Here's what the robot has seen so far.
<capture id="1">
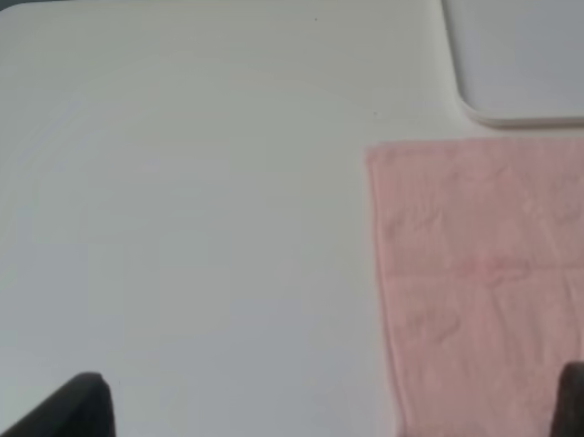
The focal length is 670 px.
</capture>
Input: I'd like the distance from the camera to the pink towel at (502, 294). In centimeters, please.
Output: 42.3 cm
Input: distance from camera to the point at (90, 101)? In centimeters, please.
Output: 55.0 cm
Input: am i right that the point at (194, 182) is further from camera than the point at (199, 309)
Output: yes
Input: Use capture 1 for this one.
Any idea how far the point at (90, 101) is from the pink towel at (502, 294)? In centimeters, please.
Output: 35.0 cm
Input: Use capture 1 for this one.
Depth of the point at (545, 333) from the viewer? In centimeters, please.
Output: 40.4 cm
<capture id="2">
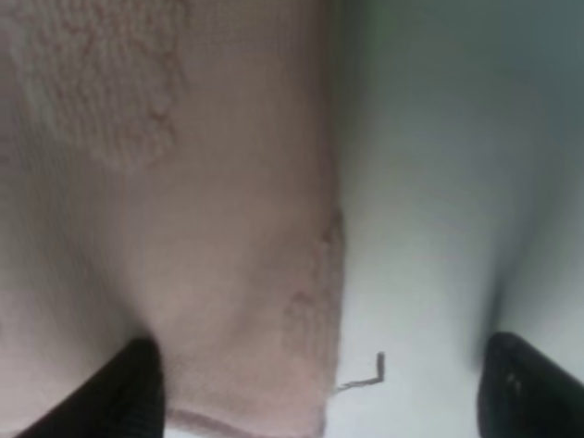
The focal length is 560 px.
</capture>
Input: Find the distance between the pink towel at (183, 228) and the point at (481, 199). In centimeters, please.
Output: 5.5 cm
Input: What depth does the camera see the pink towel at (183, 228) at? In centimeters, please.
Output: 10.5 cm
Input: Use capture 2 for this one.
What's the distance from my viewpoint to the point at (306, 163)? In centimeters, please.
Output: 9.9 cm
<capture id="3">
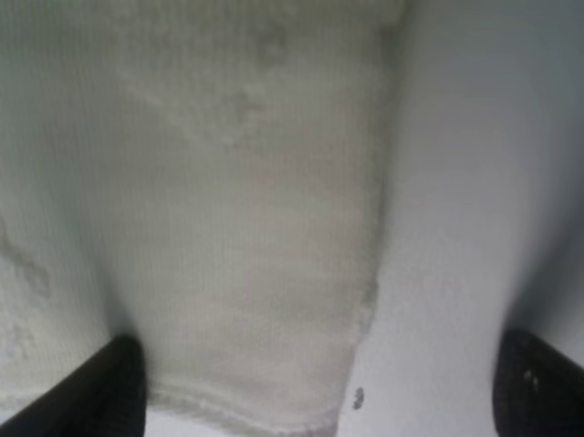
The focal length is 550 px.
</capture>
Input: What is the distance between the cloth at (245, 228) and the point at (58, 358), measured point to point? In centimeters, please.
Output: 5.4 cm
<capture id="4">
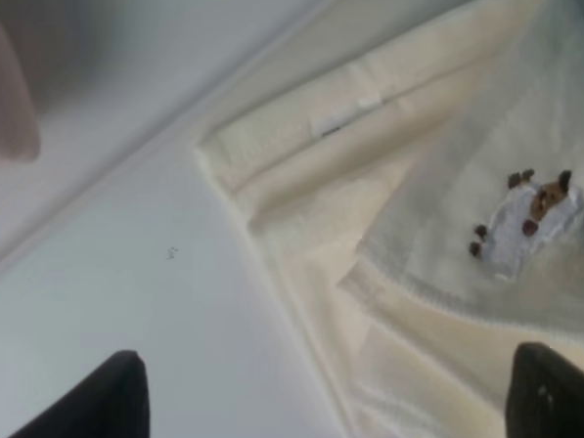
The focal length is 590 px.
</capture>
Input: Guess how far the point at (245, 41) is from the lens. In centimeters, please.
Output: 21.7 cm
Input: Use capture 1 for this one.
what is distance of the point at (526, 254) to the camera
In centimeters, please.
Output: 44.1 cm
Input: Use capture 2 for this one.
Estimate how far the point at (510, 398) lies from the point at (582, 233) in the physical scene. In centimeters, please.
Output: 3.3 cm
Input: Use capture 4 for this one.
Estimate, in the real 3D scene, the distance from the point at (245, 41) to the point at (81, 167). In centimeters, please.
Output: 7.4 cm
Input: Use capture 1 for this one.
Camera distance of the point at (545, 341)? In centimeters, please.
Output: 40.0 cm
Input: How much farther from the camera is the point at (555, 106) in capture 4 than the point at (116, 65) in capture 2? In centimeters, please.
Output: 13.2 cm
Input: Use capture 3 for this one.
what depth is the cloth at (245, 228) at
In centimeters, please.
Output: 10.6 cm
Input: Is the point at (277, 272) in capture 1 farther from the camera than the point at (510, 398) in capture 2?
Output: yes
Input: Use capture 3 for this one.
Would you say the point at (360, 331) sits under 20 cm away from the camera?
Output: yes
